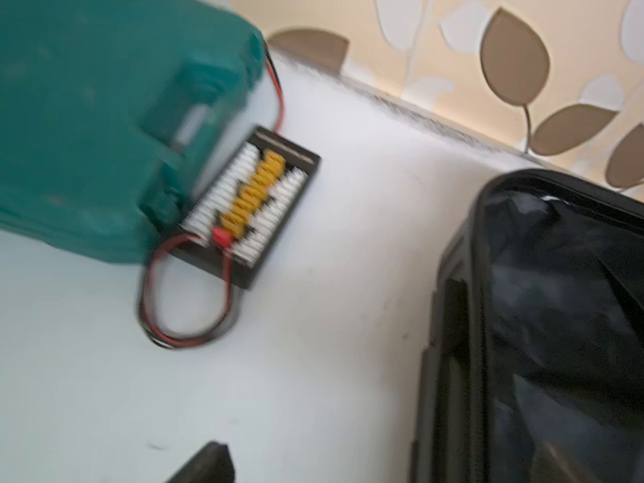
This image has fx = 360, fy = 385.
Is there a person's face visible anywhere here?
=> No, there isn't.
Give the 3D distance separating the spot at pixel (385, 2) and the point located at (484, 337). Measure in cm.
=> ~36.1 cm
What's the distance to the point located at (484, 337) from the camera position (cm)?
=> ~18.2 cm
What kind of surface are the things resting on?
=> A plain white surface
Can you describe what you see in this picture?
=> A teal plastic case sits at the upper left, next to a black board with rows of white and yellow connectors and a loop of red and black wire. On the right is an open black bag or case with a dark lining. They rest on a white surface, with leaf-patterned wallpaper behind.
